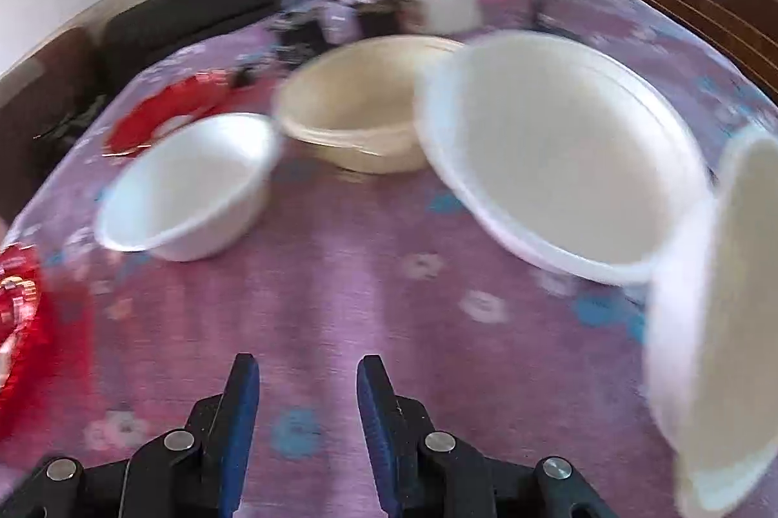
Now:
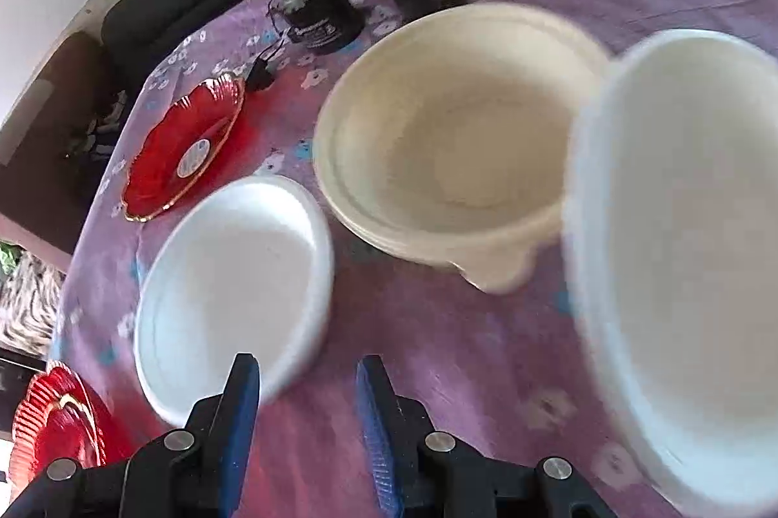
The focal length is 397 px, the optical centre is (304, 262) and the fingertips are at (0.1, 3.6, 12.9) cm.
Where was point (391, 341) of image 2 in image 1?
[306, 225]
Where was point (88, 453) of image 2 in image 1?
[17, 336]
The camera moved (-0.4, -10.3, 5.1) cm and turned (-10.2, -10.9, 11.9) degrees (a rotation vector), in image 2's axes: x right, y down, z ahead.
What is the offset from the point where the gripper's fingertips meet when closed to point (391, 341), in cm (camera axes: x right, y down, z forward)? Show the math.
In image 1: (306, 225)
Lens distortion: small
Without the rotation = (306, 225) rotated by (10.2, 10.9, -11.9) degrees = (368, 143)
Disparity in y = 143 − 341 = -198 px
Pixels from centre = 143 − 262 = -119 px
Depth = (focal length × move down − pixels from centre × move ahead) / disparity = (397 × (-10.3) − (-119) × 5.1) / (-198) = (-4089.1 − (-606.9)) / (-198) = -3482.2 / (-198) = 17.6 cm
Right of the camera ≈ 4.0 cm
Down from the camera ≈ 3.6 cm
Offset = (right, down, depth) − fingertips = (4.0, 3.6, 17.6) − (0.1, 3.6, 12.9) = (3.9, 0.0, 4.7) cm
Between the fingers? no
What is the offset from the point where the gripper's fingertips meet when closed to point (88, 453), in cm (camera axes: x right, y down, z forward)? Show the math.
In image 1: (17, 336)
Lens distortion: too large to triangulate
Depth by eye ≈ 25.9 cm
Right of the camera ≈ -17.6 cm
Down from the camera ≈ 15.5 cm
Offset = (right, down, depth) − fingertips = (-17.6, 15.5, 25.9) − (0.1, 3.6, 12.9) = (-17.7, 11.9, 13.0) cm
Between the fingers? no
